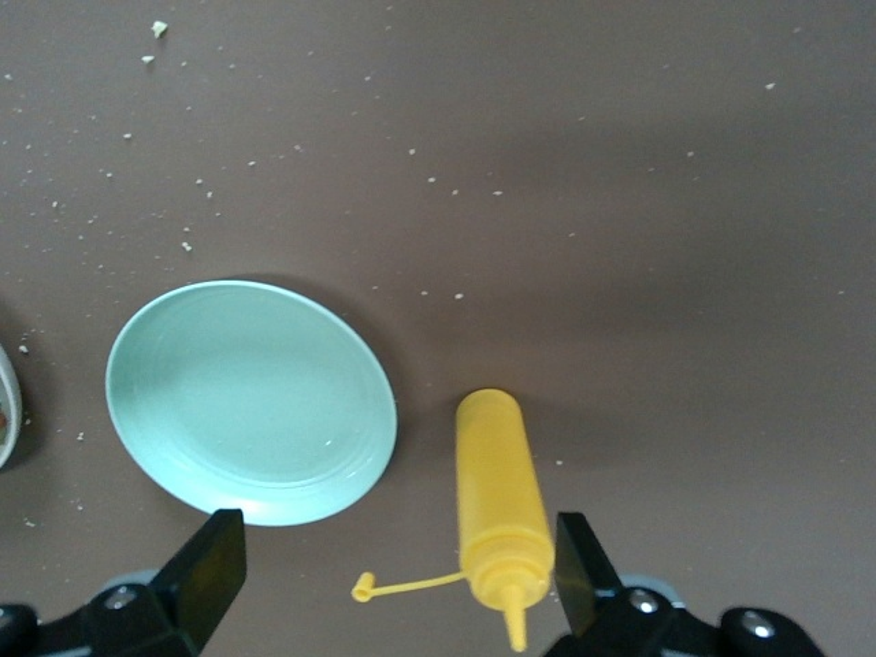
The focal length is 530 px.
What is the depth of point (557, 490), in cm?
42.0
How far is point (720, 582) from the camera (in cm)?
46.0
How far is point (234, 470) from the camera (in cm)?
40.7
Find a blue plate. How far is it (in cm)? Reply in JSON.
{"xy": [251, 403], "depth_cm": 38.4}
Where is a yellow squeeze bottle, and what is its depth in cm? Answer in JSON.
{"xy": [507, 546], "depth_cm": 23.4}
